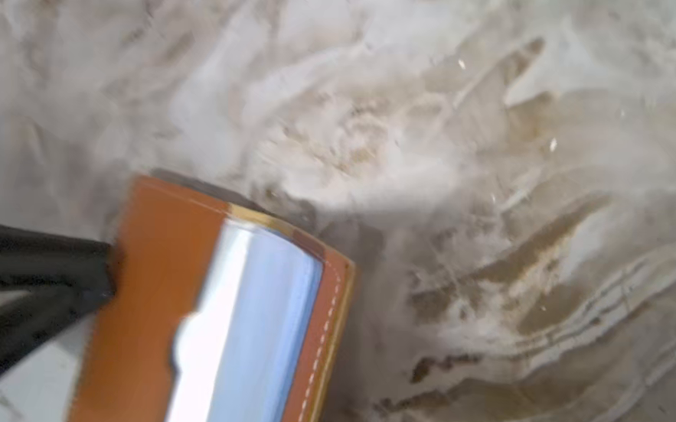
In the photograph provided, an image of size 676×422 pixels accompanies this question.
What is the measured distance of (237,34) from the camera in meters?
0.225

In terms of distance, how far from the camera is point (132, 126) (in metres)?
0.256

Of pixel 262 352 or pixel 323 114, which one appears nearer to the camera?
pixel 262 352

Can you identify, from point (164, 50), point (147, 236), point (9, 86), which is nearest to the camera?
point (147, 236)

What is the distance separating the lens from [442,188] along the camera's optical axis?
0.161 meters

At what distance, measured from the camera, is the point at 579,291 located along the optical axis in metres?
0.133

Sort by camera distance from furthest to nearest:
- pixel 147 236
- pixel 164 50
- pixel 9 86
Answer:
pixel 9 86 > pixel 164 50 > pixel 147 236

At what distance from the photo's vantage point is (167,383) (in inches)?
8.13

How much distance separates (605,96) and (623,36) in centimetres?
1.7

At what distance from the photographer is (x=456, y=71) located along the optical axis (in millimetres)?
163

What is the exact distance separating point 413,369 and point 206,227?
95mm

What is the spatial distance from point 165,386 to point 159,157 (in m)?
0.091

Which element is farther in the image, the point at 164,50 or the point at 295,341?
the point at 164,50

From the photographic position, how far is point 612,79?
0.134 meters

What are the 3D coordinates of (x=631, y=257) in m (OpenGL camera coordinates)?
(0.078, -0.012, -0.126)

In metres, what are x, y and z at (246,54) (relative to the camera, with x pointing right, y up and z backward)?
(-0.035, 0.060, -0.220)

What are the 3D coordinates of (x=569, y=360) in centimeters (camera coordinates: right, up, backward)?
(6.4, -3.8, -13.2)

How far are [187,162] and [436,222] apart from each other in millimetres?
119

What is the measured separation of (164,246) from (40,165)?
118 millimetres

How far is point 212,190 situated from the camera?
0.723 feet

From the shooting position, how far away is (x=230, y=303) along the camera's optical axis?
0.195 meters

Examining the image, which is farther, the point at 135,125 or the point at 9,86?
the point at 9,86

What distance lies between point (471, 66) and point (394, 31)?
0.033 metres
